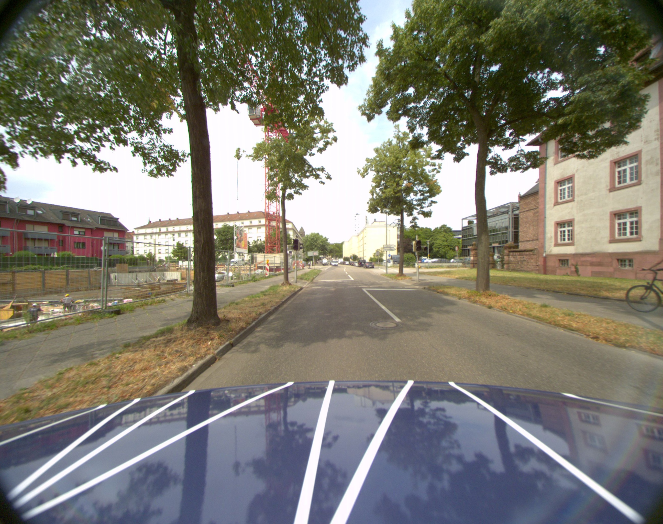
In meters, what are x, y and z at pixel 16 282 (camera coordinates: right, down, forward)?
(-39.96, 2.31, 29.40)

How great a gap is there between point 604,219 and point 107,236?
252ft

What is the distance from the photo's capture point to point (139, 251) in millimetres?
6959

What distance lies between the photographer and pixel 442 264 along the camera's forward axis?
39.9 meters

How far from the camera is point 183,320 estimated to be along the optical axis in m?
6.17

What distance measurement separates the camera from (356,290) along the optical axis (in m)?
12.5

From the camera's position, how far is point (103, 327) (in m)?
5.53

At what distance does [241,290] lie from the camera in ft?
39.8

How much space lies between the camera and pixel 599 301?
25.4 feet

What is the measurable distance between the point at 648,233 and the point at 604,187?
3985 millimetres

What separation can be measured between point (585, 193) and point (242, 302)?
23.8m

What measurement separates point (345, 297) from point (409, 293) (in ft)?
11.1

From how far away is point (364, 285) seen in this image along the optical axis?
49.0 ft

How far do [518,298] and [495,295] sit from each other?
3.06 ft

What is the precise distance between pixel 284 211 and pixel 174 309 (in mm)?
7538

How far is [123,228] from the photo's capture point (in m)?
55.1

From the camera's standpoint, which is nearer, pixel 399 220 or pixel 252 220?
pixel 399 220

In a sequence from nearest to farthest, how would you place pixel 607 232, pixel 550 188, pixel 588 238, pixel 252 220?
pixel 607 232 < pixel 588 238 < pixel 550 188 < pixel 252 220

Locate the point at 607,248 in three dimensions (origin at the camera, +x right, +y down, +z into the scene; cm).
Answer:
(1810, -107, 1534)

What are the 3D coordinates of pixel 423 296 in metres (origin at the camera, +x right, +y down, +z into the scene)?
(4.08, 1.46, 10.48)

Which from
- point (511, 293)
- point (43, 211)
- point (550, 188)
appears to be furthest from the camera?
point (43, 211)

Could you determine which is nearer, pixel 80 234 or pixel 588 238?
pixel 588 238

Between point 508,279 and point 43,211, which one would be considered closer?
point 508,279
